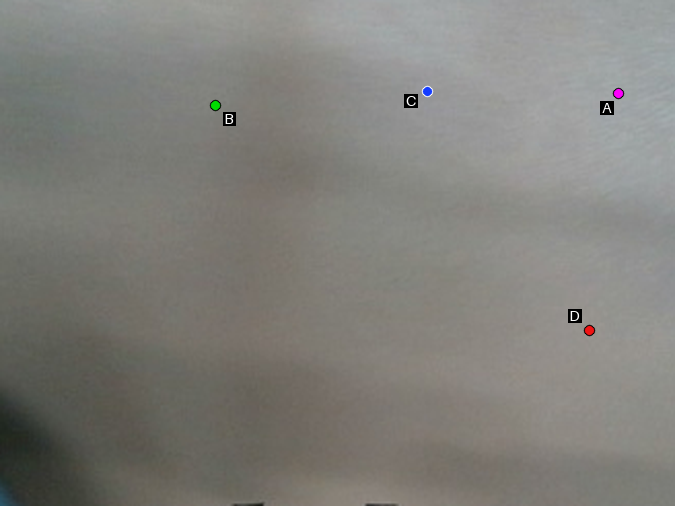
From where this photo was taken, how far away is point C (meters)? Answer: Looks like 0.197 m.
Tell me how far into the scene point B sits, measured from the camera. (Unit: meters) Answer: The camera is 0.201 m from point B.
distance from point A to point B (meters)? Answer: 0.100 m or so.
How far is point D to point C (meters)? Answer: roughly 0.075 m
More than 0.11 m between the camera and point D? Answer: Yes
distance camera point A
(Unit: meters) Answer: 0.193 m or so.
